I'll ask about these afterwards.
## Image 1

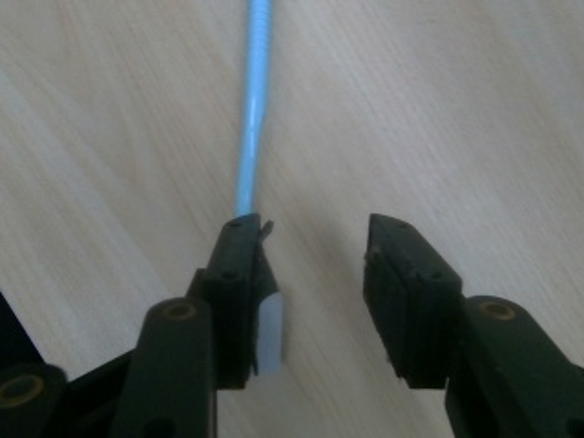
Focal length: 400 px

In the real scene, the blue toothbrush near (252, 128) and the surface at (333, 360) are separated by 0.086 metres, point to point.
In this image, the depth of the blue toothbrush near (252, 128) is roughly 0.129 metres.
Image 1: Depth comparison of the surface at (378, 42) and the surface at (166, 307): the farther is the surface at (378, 42).
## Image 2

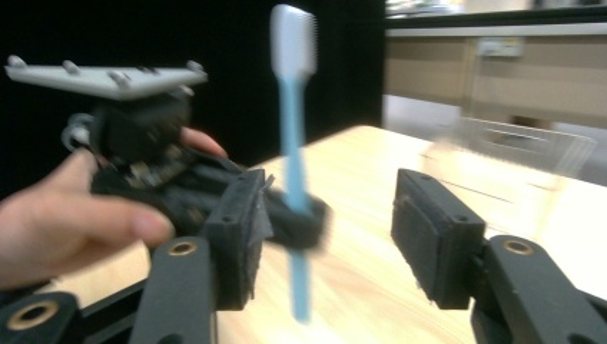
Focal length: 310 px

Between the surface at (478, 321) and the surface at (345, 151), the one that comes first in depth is the surface at (478, 321).
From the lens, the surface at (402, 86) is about 1.562 metres away.
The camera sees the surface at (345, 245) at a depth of 0.338 metres.
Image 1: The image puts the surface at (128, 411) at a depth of 0.048 metres.
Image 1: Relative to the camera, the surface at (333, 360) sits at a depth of 0.143 metres.
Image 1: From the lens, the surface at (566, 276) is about 0.139 metres away.
